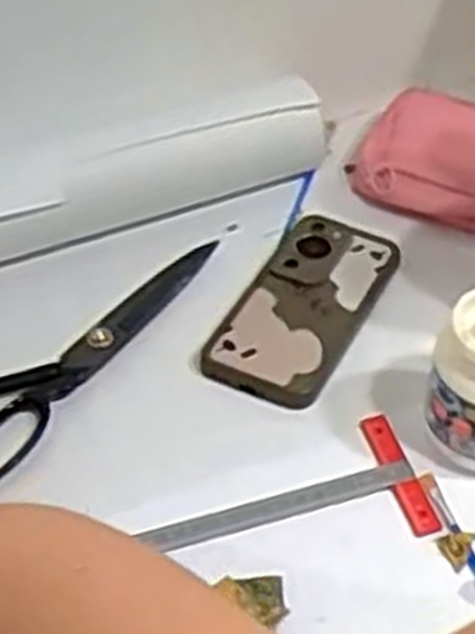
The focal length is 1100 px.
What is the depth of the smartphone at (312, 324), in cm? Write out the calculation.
Opposite edges: (352, 227), (246, 393)
True size parallel to the image plane: about 13.1 cm
Size in the image = sqrt((352 - 246)^2 + (393 - 227)^2) = 197 px
Distance from the camera = focal length * true size / size in the image = 1100 * 13.1 / 197 = 73.1 cm
